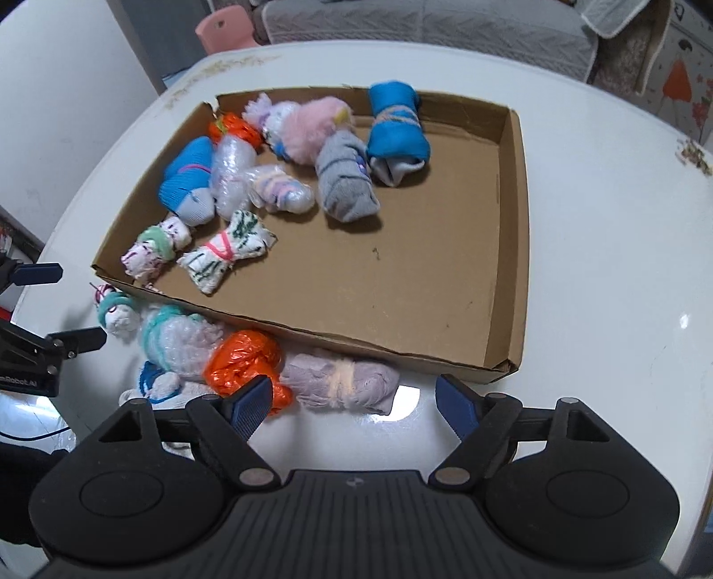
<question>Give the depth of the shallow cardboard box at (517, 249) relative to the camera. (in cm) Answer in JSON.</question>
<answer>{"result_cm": 17.3}</answer>
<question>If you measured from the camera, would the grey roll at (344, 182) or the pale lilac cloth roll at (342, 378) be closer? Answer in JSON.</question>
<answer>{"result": "pale lilac cloth roll"}</answer>
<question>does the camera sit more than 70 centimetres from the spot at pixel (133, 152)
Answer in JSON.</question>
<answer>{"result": false}</answer>
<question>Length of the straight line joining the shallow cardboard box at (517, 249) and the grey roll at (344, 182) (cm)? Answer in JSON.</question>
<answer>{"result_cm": 11.6}</answer>
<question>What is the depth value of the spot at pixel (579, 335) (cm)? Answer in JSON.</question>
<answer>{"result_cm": 19.2}</answer>
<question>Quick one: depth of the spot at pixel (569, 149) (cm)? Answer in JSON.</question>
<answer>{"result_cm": 25.9}</answer>
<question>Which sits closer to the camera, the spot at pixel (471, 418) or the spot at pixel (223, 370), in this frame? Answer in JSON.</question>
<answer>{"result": "spot at pixel (471, 418)"}</answer>
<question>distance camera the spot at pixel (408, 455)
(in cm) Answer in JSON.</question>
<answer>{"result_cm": 18.2}</answer>
